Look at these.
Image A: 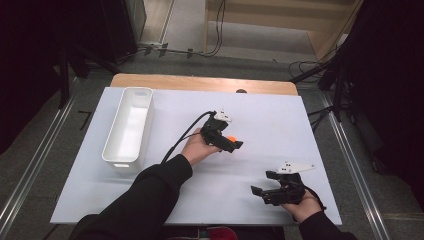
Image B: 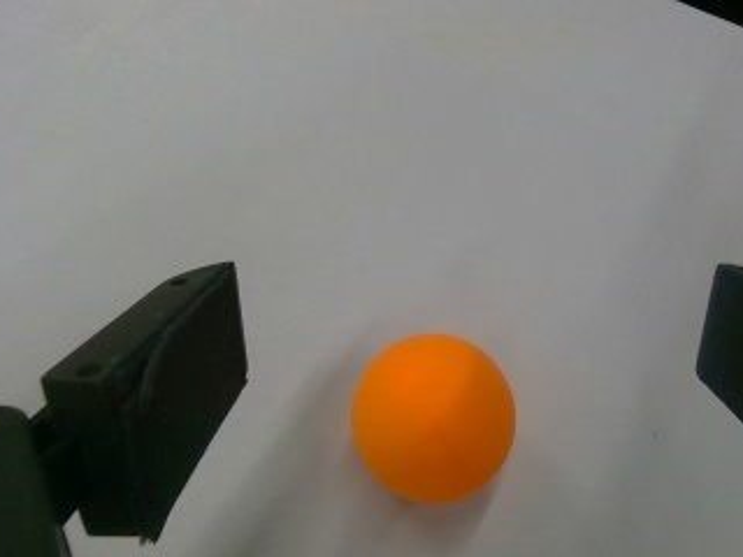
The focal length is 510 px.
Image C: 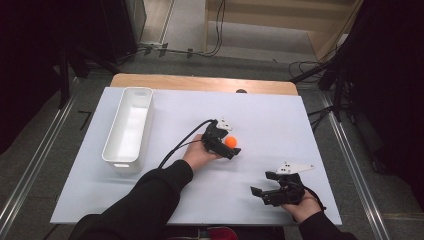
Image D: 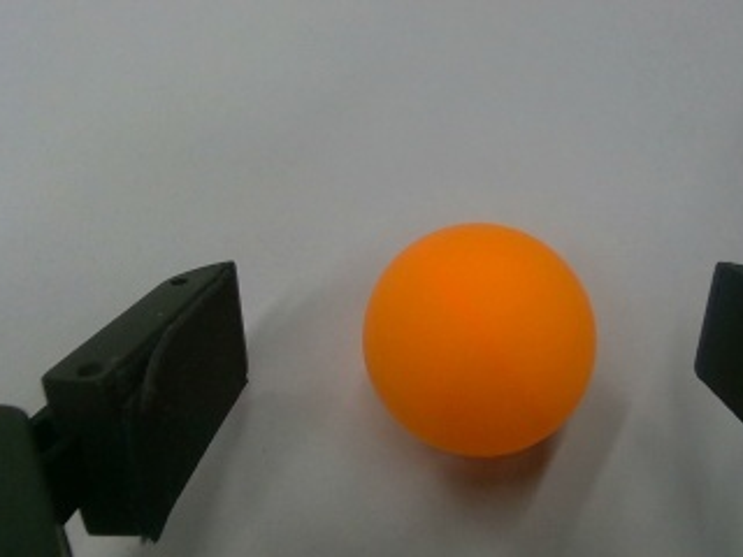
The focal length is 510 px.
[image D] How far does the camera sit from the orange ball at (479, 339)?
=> 75 mm from the camera.
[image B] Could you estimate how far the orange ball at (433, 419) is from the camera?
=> The camera is 110 mm from the orange ball at (433, 419).
